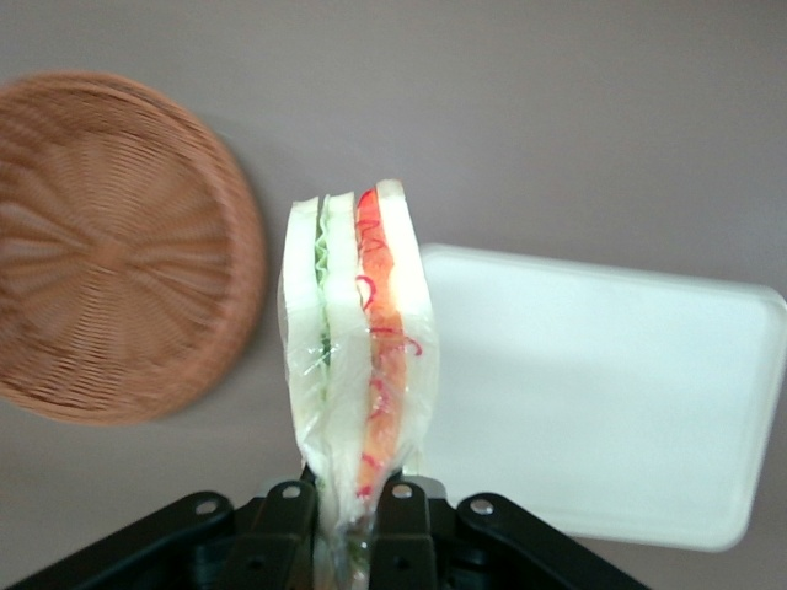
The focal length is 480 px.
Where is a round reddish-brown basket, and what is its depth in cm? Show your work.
Position in the image: (132, 245)
Opposite edges: (132, 81), (132, 422)
Span in pixels = 422 − 81 = 341 px
Physical span ≈ 28.0 cm
Depth = focal length × physical span / span in pixels = 480 × 28.0 / 341 = 39.4 cm
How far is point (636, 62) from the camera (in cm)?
43.4
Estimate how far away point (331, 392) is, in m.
0.145
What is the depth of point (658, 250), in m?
0.454
